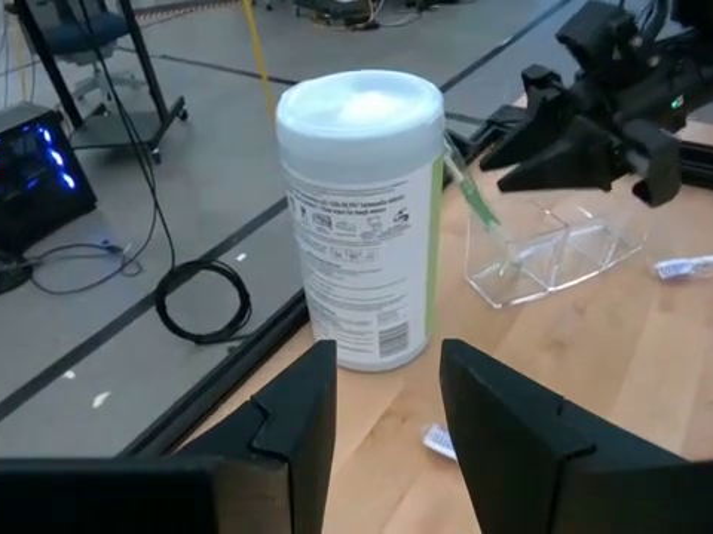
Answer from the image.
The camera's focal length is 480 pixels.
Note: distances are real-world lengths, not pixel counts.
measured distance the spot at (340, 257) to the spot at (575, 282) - 10.3in
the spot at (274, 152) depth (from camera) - 99.2in
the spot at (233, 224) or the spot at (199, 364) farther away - The spot at (233, 224)
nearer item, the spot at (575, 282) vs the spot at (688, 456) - The spot at (688, 456)
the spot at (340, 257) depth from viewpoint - 12.4in
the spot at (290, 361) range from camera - 16.1in
